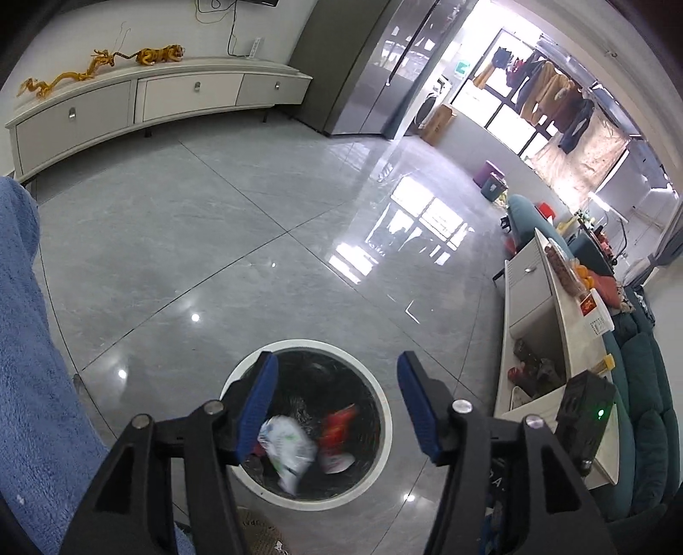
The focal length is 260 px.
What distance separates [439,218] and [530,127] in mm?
2693

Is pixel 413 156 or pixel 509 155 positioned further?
pixel 509 155

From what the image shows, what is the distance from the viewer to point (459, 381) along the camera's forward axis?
0.824 m

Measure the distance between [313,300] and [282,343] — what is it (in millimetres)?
409

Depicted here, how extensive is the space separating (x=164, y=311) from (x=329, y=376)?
17.77 inches

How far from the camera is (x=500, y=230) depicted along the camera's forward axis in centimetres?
214.2

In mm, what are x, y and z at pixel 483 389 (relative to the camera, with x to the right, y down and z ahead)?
(562, 393, 849)

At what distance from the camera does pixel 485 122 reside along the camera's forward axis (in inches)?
104.34

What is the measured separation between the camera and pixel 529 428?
6.1 centimetres

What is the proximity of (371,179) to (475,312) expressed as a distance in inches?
37.34

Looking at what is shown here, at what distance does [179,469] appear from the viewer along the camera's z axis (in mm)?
364

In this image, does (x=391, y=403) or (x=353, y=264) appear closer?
(x=391, y=403)

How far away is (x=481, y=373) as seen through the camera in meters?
0.896

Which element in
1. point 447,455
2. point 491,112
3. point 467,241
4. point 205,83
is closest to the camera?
point 447,455

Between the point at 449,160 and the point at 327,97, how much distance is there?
230.9 cm

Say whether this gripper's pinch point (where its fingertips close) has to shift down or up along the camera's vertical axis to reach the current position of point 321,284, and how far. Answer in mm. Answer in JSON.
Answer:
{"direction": "up", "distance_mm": 46}

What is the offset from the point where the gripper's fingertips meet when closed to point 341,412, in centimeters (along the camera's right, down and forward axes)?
(0.6, 18.6, 29.9)

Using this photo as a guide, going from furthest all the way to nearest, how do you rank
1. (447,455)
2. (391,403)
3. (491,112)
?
1. (491,112)
2. (391,403)
3. (447,455)

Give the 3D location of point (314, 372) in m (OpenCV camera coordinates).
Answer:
(-0.039, 0.139, 0.418)

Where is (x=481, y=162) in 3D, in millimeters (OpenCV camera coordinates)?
(1977, -1737, 2918)

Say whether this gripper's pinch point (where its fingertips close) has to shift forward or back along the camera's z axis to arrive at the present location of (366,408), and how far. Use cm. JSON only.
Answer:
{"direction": "forward", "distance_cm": 25.6}

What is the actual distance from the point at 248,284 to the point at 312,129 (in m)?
1.445

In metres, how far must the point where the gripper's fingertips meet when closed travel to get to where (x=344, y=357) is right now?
0.275

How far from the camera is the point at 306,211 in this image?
1.011 meters

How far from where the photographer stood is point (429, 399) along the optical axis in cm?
8.4

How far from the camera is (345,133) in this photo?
169.0 cm

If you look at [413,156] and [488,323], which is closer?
[488,323]
